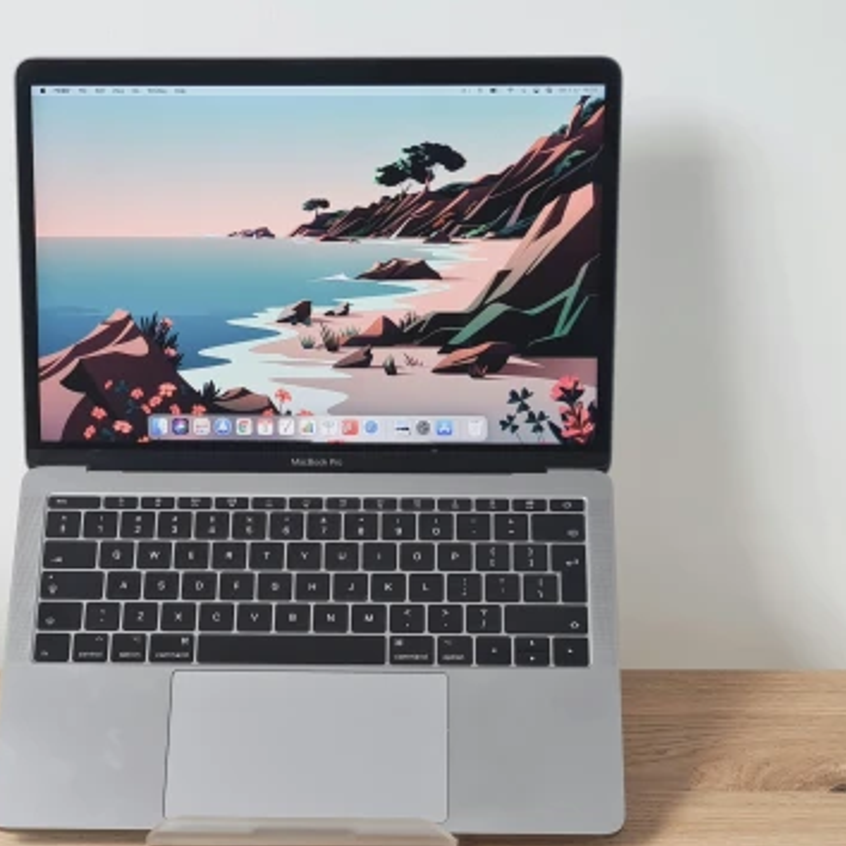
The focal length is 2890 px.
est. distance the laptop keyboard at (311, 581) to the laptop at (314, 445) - 0.07 metres
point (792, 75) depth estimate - 1.48 metres
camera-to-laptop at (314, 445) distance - 1.46 metres
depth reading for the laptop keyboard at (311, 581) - 1.43 metres
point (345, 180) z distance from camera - 1.42 metres
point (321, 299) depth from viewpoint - 1.44 metres
